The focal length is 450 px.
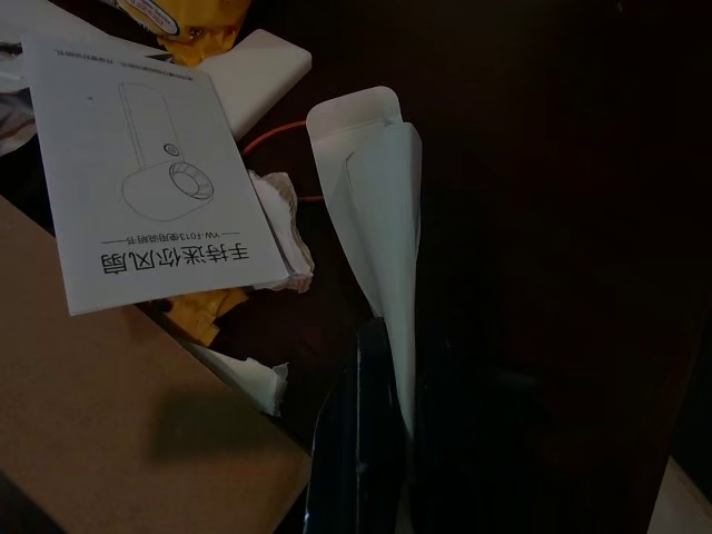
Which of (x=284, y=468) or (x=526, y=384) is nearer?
(x=284, y=468)

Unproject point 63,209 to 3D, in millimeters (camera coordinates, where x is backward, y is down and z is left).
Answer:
(-105, -12, 68)

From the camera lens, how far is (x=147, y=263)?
0.353ft

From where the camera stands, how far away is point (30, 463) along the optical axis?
9.6 centimetres

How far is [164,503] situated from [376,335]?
0.195ft

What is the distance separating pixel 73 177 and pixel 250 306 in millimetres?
55

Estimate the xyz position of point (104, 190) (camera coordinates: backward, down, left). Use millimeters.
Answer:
(-113, -18, 63)

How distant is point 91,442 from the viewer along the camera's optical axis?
0.10m

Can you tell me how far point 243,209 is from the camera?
13.3cm

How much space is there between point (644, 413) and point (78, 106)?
0.18 meters

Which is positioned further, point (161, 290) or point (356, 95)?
point (356, 95)

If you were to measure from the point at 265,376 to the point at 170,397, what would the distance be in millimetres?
22

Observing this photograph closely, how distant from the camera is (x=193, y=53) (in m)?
0.17

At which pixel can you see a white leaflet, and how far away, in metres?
[156, 178], 0.124 metres

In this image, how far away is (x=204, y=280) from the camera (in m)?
0.11

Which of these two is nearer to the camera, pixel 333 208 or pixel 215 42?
pixel 333 208

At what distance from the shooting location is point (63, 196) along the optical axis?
10.7 cm

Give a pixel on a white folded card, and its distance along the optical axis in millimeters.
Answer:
[378, 244], 97 millimeters

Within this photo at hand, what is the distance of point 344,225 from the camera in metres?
0.12
